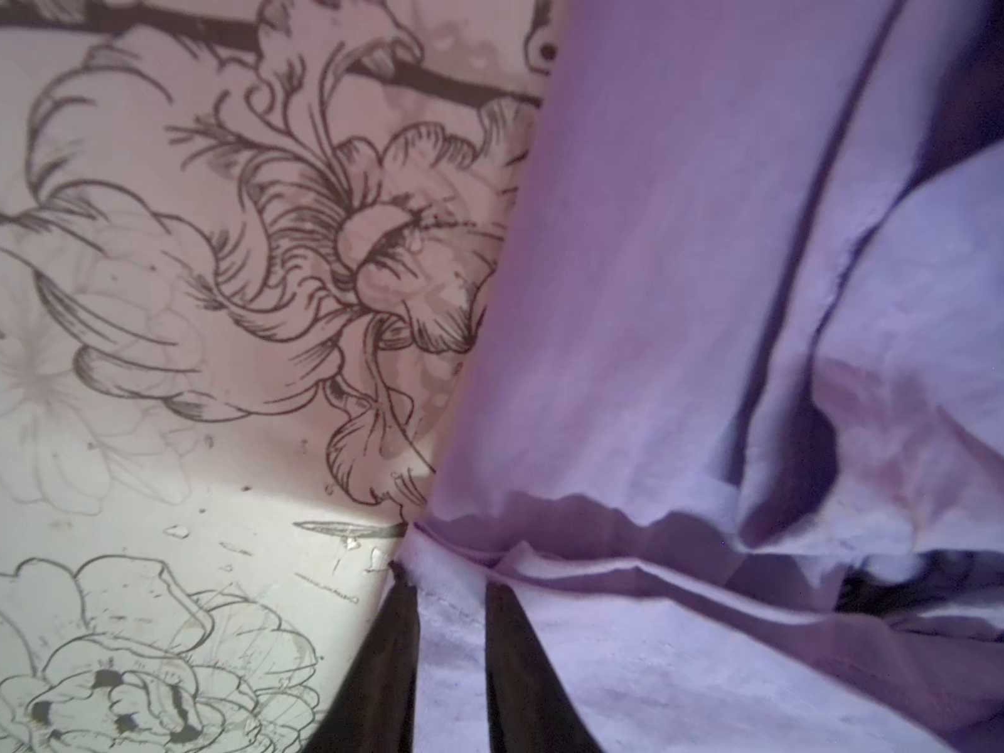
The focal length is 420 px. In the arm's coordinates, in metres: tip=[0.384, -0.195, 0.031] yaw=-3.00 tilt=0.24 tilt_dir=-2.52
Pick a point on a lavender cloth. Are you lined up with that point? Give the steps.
Lavender cloth: at (743, 419)
Where the gripper would land: (447, 577)
Offset right in the picture ≈ 0.068 m
Offset up in the picture ≈ 0.036 m
Picture right, in the arm's axes = (cos(yaw), sin(yaw)) = (cos(-3.00), sin(-3.00)) = (-0.990, -0.141)
Picture up, in the arm's axes = (-sin(yaw), cos(yaw)) = (0.141, -0.990)
Move = offset right × picture right + offset up × picture up = 0.068 × (-0.990, -0.141) + 0.036 × (0.141, -0.990) = (-0.062, -0.045) m
New position = tip + move = (0.384, -0.195) + (-0.062, -0.045) = (0.322, -0.240) m
Distance to move = √((-0.062)² + (-0.045)²) = 0.077 m
Lined up (within 0.02 m)? 0.077 ≥ 0.02, so no
